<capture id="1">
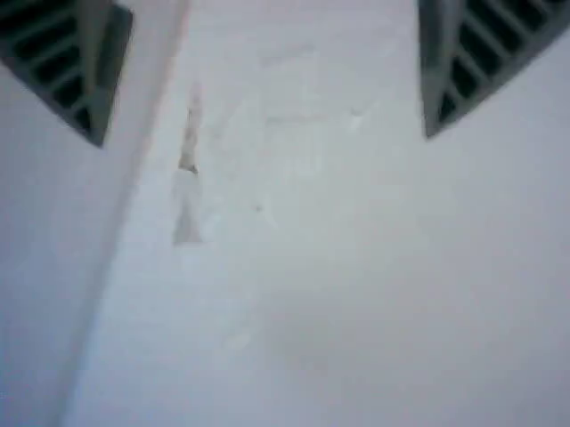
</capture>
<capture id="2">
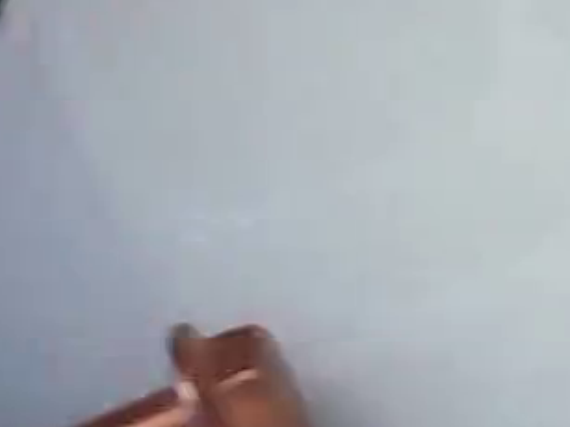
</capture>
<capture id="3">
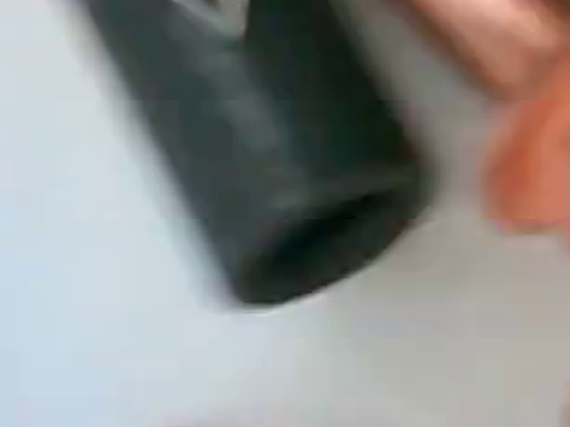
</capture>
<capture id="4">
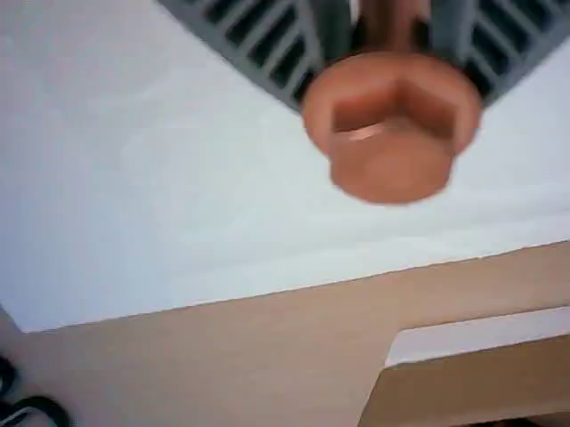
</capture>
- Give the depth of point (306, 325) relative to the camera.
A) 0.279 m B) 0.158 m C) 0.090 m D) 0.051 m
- A
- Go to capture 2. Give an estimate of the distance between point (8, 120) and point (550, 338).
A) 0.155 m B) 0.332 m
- A
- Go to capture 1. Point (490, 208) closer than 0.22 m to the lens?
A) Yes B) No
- A
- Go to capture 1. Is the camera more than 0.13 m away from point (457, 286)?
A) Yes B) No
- A
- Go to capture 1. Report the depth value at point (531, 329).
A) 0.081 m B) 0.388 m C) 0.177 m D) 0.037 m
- C
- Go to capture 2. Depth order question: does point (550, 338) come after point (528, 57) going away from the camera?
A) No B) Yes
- B
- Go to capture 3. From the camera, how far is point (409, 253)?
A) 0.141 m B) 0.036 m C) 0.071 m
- A
